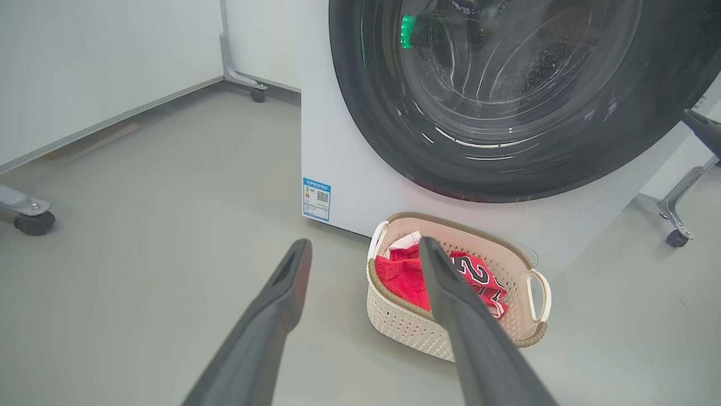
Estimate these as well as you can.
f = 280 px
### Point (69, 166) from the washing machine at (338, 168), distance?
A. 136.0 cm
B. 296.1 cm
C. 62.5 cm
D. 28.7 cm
C

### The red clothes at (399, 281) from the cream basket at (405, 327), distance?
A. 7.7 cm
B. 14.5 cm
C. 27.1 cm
A

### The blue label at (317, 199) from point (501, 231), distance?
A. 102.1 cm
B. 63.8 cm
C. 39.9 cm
C

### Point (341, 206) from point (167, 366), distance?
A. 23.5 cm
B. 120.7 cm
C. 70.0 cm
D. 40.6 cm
D

